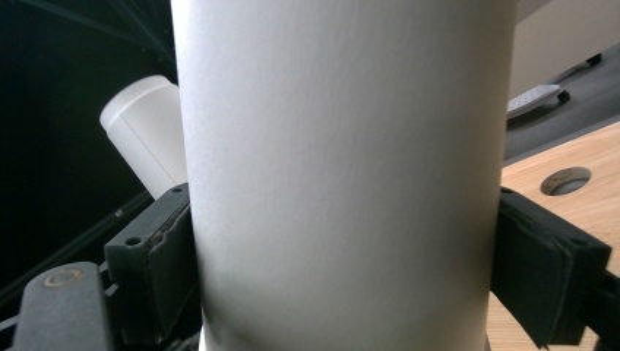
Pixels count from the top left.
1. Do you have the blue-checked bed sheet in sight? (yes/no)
No.
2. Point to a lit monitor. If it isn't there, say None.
None
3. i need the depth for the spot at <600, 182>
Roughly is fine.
About 0.33 m.
